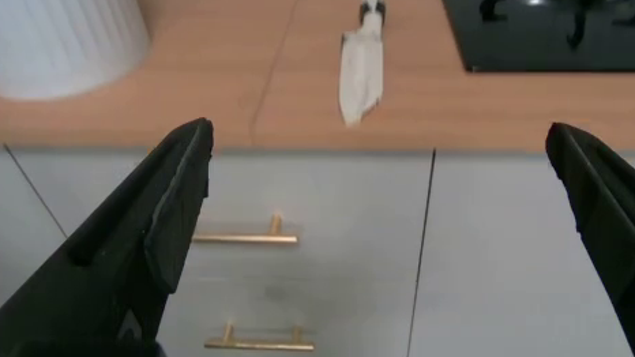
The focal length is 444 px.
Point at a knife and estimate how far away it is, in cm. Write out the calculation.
Location: (361, 56)
Endpoints: (340, 56), (383, 58)
Span in the image = √((383 - 340)² + (58 - 56)²) = 43 px
Physical span ≈ 4.2 cm
Depth = focal length × physical span / span in the image = 444 × 4.2 / 43 = 43.4 cm
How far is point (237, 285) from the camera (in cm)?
54.6
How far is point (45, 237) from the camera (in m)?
0.492
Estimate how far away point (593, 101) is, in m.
0.386
